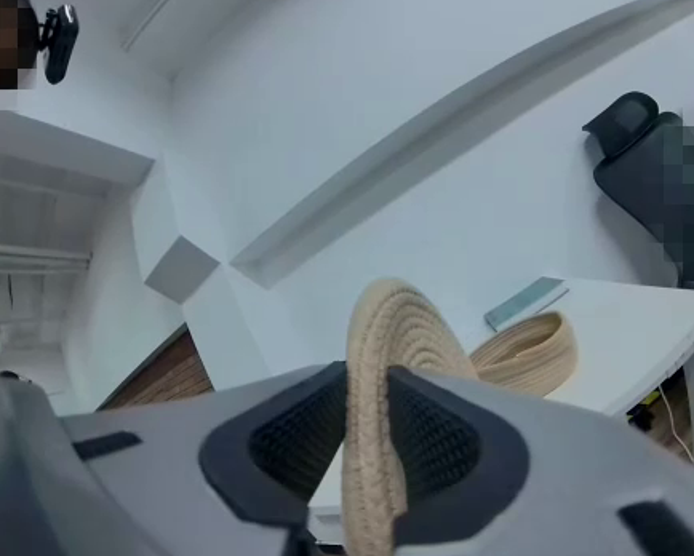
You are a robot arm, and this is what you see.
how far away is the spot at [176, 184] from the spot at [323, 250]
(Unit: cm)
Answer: As the crow flies, the spot at [323, 250] to the spot at [176, 184] is 76.3 cm.
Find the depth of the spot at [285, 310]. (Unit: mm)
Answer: The distance between the lens and the spot at [285, 310] is 1095 mm.
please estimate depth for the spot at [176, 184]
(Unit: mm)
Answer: The spot at [176, 184] is at a depth of 949 mm.
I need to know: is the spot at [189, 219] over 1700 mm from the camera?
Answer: no
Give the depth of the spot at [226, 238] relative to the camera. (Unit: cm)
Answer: From the lens, the spot at [226, 238] is about 100.7 cm away.
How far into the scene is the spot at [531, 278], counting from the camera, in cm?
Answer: In camera coordinates, the spot at [531, 278] has a depth of 71.6 cm.
